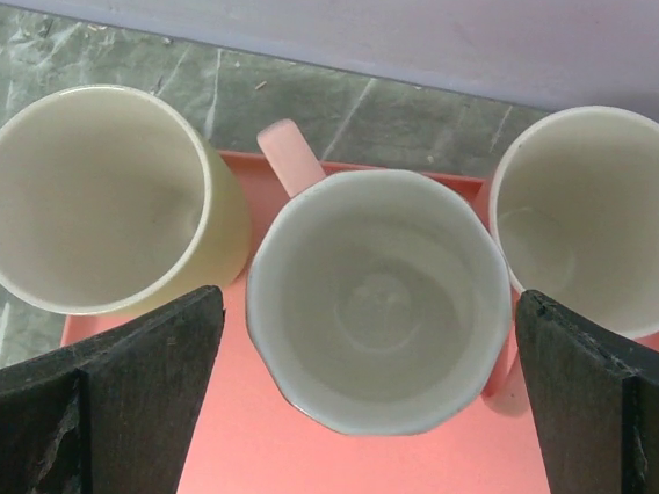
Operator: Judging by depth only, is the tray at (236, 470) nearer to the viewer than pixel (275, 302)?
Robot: no
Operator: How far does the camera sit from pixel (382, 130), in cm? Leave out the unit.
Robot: 28.4
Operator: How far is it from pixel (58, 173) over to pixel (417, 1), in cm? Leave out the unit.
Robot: 17.2
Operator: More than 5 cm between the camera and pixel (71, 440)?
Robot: yes
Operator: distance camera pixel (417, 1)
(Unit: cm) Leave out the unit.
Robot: 23.4
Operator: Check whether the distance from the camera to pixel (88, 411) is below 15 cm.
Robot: yes
